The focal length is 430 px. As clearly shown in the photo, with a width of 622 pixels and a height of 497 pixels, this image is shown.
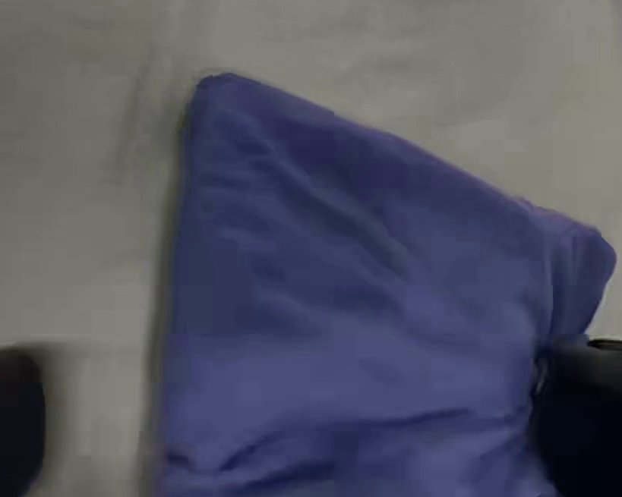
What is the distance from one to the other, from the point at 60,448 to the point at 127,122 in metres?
0.117

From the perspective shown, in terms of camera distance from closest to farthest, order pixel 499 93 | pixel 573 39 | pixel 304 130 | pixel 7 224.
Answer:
1. pixel 7 224
2. pixel 304 130
3. pixel 499 93
4. pixel 573 39

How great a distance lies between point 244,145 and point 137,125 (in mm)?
42

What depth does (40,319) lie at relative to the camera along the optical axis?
0.407 ft

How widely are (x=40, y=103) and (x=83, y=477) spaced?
13.2 centimetres

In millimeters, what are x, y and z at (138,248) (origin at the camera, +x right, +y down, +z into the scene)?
(-60, 2, 145)

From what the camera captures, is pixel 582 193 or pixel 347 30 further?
pixel 582 193

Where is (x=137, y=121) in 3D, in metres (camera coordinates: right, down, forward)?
(-0.065, -0.045, 0.147)

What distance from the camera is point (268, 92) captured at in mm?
167

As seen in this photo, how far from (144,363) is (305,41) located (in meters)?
0.162

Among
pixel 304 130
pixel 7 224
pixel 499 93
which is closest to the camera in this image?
pixel 7 224

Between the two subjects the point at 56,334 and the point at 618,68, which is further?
the point at 618,68

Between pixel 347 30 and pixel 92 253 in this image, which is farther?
pixel 347 30

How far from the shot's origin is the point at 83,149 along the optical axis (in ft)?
0.445

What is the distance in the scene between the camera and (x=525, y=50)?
329mm

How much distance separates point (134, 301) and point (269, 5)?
15.0cm

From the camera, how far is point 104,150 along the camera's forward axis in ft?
0.459

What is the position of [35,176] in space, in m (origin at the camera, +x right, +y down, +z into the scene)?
(-0.093, -0.020, 0.126)

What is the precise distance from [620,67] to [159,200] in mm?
708

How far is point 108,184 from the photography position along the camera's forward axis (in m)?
0.140

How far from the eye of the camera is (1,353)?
0.116 metres

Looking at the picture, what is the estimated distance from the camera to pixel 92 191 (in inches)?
5.38

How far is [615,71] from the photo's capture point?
505 millimetres
